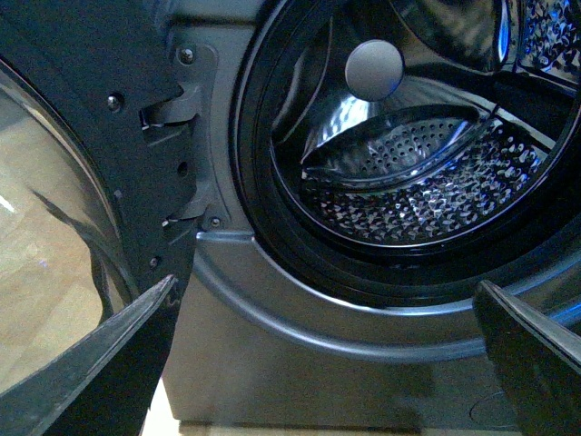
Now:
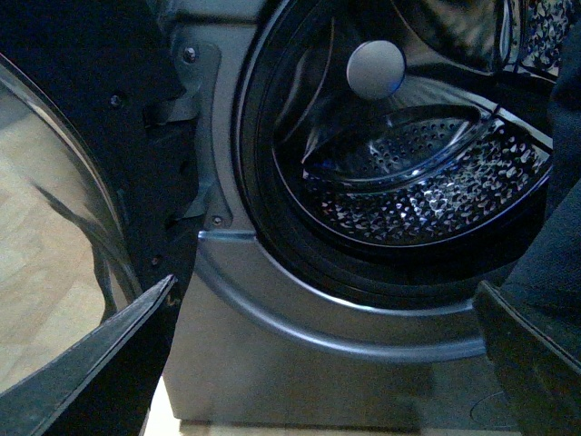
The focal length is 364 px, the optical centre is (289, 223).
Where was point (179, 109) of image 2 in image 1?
[176, 110]
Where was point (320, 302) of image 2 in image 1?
[318, 302]
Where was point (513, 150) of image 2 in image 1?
[511, 150]
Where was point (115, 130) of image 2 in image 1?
[112, 132]
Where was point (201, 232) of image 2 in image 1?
[199, 234]
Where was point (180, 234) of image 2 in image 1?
[178, 235]
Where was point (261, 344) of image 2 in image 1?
[260, 345]
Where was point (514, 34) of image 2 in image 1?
[512, 34]
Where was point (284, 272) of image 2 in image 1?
[283, 272]
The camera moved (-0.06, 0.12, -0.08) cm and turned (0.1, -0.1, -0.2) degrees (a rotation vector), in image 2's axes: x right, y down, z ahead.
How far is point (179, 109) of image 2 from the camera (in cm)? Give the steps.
In image 1: (176, 110)
Lens distortion: small
Without the rotation = (176, 110) rotated by (-0.1, 0.1, 0.2) degrees = (177, 110)
Parallax in x = 177 - 179 = -2 px, too small to triangulate
Depth by eye ≈ 26.4 cm
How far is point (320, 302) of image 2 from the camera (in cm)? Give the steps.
In image 1: (318, 302)
Lens distortion: small
Without the rotation = (318, 302) rotated by (-0.1, 0.1, 0.2) degrees = (318, 303)
Parallax in x = 318 - 320 = -2 px, too small to triangulate
Depth by eye ≈ 41.5 cm
